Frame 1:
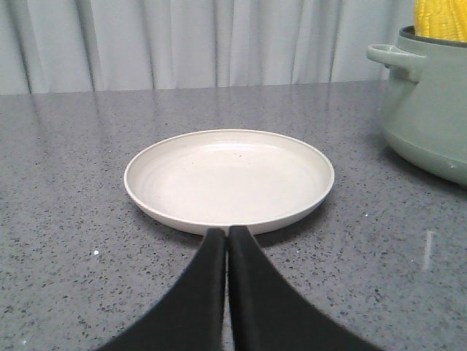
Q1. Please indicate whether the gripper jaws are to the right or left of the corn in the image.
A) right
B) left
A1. B

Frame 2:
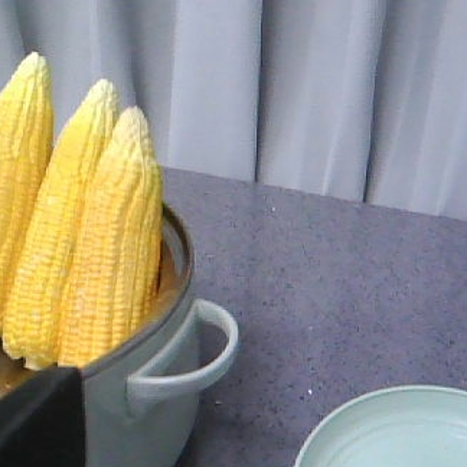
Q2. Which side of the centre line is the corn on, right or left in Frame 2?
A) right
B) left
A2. B

